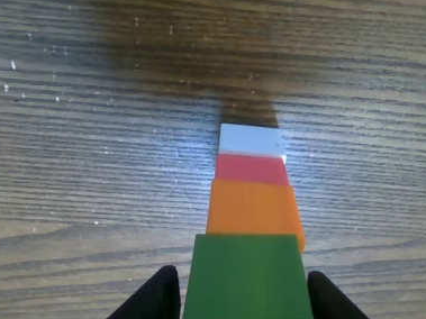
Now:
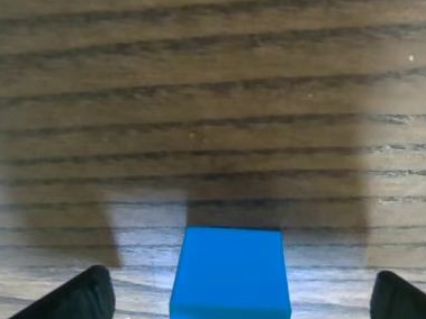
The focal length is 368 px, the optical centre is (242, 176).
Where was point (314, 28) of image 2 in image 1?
out of view
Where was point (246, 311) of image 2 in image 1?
moved
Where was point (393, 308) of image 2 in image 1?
on the gripper
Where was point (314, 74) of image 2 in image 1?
out of view
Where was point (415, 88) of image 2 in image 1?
out of view
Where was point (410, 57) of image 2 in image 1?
out of view
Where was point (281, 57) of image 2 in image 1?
out of view
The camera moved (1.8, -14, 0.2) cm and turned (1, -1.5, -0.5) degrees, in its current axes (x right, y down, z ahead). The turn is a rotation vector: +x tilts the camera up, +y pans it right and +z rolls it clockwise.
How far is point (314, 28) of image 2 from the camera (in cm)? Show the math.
Match in image 1: out of view, so can't triangulate
Estimated depth ~ 7.6 cm
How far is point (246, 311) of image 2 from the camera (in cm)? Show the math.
Match in image 1: it moved, so can't triangulate
Estimated depth ~ 7.8 cm
